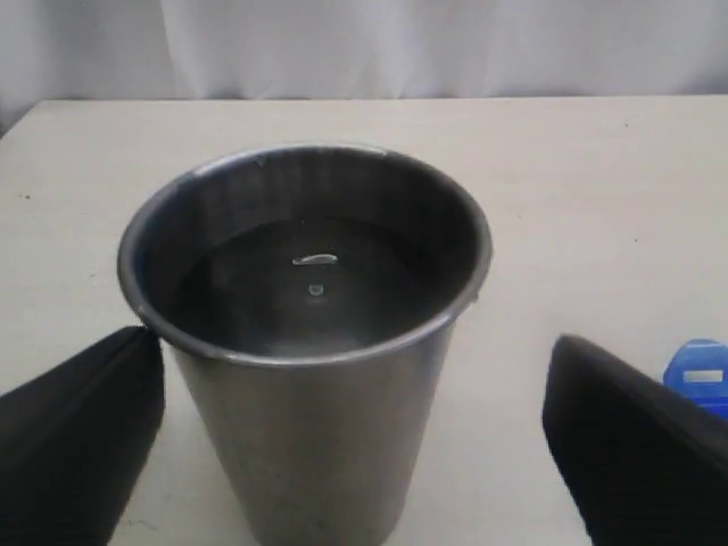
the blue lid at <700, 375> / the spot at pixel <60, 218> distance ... 35.8cm
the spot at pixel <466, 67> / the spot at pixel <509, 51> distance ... 3.6cm
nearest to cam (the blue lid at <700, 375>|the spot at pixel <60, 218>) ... the blue lid at <700, 375>
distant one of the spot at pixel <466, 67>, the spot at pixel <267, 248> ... the spot at pixel <466, 67>
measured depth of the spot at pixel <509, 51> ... 47.6cm
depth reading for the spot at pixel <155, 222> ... 13.8cm
